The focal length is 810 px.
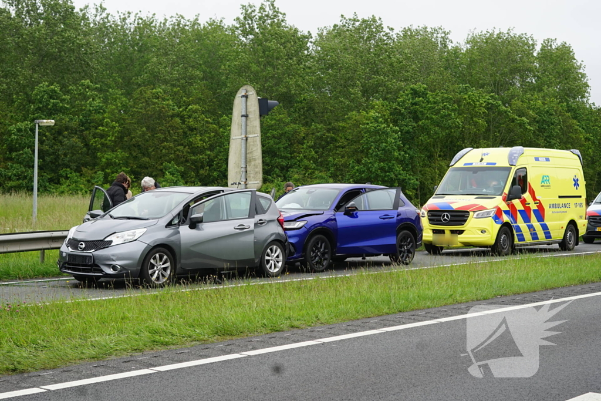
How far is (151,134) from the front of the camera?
56.9 metres

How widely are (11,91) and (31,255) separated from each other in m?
47.5

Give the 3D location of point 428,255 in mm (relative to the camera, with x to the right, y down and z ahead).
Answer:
(3256, 1392, 20766)

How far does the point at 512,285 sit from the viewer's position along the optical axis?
40.4 feet

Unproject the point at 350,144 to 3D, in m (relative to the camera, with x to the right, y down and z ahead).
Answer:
(3.69, -4.10, 59.91)

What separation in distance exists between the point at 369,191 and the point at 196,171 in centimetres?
4314

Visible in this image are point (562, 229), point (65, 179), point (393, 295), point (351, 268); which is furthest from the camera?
point (65, 179)

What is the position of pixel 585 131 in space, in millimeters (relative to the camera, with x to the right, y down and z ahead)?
(27566, -6643, 78750)

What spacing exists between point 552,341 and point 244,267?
6.93 metres

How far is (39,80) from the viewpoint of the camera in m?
60.7

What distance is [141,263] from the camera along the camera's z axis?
12.5 m

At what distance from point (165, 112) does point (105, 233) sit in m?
45.0

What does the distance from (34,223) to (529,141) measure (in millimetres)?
53373

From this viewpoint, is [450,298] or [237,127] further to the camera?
[237,127]

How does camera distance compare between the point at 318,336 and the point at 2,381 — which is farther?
the point at 318,336

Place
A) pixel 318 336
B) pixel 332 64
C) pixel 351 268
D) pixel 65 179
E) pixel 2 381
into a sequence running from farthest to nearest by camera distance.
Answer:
pixel 332 64 > pixel 65 179 > pixel 351 268 > pixel 318 336 > pixel 2 381

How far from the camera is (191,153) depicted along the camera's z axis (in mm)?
58125

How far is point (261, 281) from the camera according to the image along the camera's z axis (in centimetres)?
1339

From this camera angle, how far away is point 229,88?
6469 cm

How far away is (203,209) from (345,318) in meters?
4.90

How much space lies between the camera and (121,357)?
724cm

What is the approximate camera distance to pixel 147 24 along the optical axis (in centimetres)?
7731

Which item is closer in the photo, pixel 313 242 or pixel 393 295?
pixel 393 295
